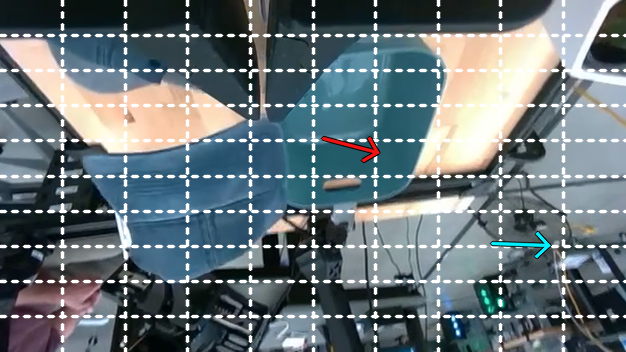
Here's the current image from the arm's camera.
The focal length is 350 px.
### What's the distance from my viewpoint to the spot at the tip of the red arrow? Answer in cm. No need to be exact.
Approximately 56 cm

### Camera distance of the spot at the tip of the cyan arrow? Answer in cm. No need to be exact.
Approximately 246 cm

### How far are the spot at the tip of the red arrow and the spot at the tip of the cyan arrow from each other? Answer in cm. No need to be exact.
Approximately 250 cm

